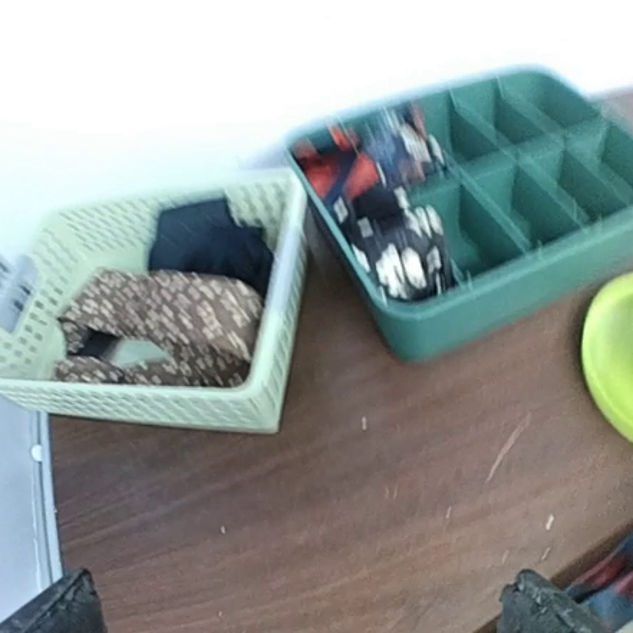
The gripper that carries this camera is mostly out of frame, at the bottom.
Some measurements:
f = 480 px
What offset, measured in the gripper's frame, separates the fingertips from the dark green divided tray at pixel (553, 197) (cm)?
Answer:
20.4 cm to the right, 6.2 cm up, 30.3 cm forward
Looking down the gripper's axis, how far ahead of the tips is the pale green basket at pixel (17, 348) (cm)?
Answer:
32.4 cm
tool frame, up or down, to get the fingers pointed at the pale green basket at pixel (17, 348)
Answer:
down
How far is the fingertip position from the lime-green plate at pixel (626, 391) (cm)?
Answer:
32.6 cm
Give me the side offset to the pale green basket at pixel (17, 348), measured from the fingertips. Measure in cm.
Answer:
28.1 cm to the left
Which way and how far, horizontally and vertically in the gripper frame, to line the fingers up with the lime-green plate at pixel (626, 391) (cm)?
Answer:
24.4 cm to the right, 6.4 cm down
